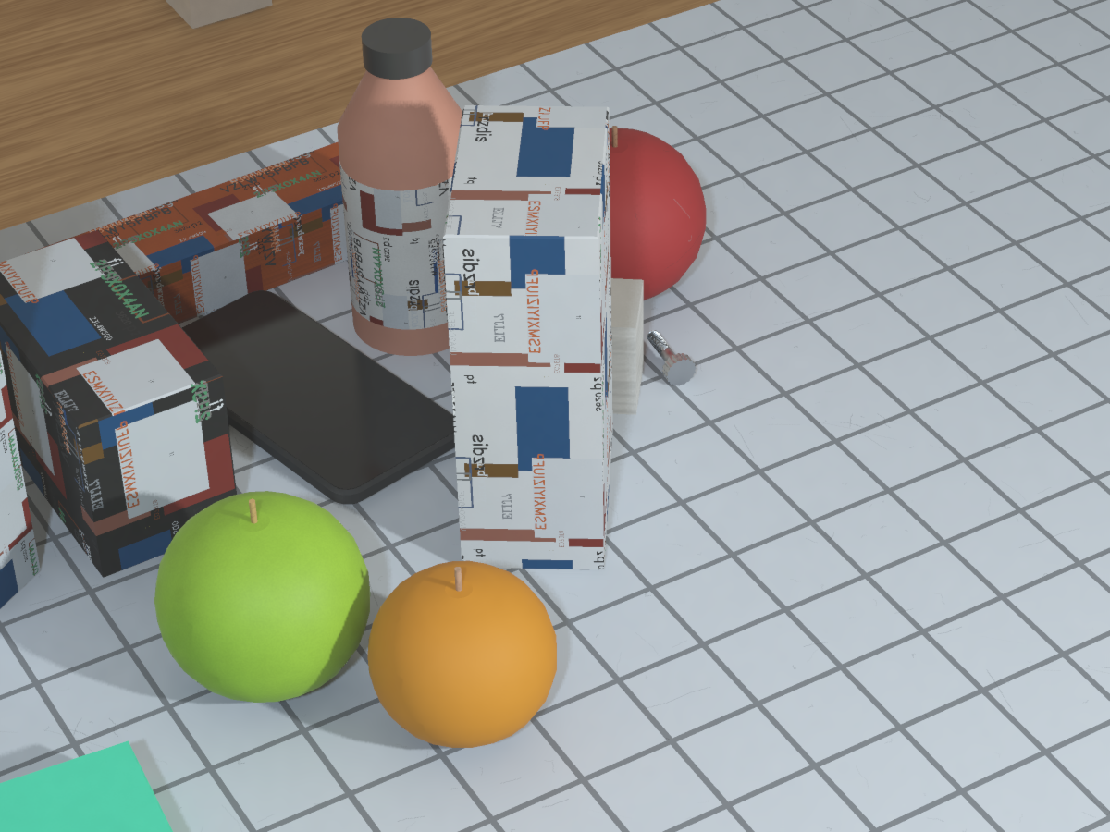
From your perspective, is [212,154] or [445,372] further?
[212,154]

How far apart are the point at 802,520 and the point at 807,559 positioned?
2.5cm

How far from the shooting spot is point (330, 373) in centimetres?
125.0

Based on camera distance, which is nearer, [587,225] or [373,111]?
[587,225]

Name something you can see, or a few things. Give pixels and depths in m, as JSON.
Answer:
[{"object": "box", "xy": [110, 401], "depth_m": 1.119}, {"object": "bottle", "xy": [398, 190], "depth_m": 1.216}]

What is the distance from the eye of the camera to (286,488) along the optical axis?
1200 mm

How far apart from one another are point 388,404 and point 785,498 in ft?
0.596

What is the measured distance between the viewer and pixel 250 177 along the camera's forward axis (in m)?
1.326

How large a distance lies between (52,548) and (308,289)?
206mm

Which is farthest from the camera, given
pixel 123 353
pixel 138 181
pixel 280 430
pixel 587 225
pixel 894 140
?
pixel 138 181

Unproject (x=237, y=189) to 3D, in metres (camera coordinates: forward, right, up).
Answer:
(1.318, -0.150, 0.107)

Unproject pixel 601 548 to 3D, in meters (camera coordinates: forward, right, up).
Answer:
(1.146, 0.019, -0.054)

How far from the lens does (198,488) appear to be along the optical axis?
115.7 centimetres

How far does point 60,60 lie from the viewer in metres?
2.963

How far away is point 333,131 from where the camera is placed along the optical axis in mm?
1423

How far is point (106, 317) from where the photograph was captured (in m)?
1.164

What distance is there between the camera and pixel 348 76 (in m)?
2.925

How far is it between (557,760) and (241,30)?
204.0 centimetres
